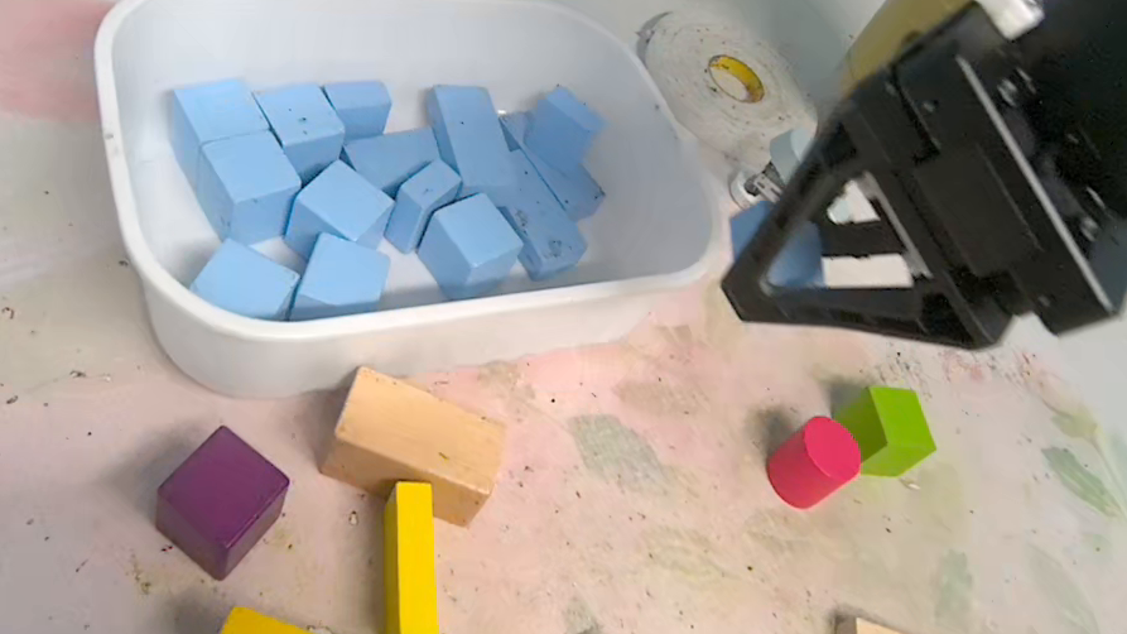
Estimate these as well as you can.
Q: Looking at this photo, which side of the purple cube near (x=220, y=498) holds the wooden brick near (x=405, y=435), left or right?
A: right
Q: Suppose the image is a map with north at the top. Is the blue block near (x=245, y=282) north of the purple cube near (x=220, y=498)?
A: yes
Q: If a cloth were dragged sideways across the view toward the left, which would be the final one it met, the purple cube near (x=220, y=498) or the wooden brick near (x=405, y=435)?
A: the purple cube
